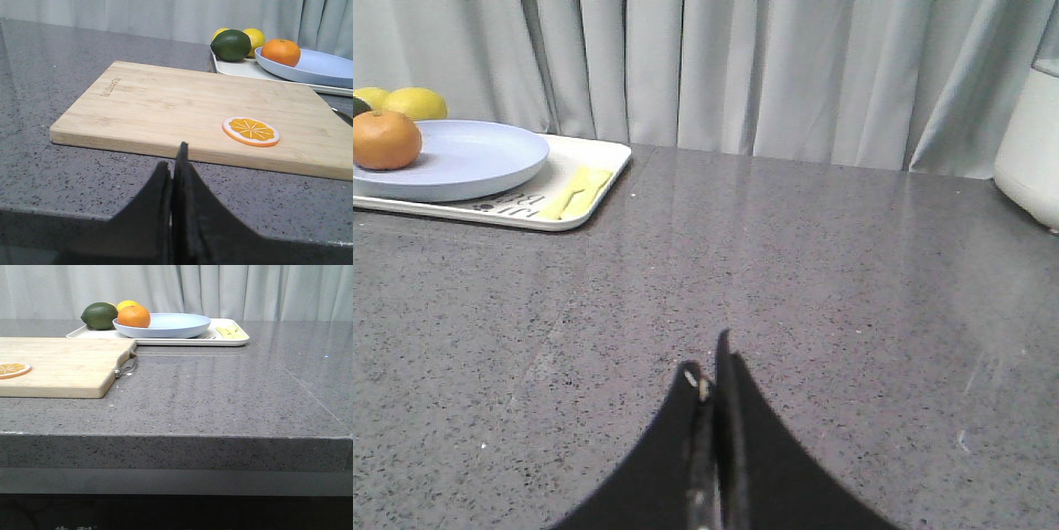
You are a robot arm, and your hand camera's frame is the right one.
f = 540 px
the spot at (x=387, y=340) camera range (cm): 36
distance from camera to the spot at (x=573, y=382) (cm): 34
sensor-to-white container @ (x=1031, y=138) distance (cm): 61
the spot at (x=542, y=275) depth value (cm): 45
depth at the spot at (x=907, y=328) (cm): 43
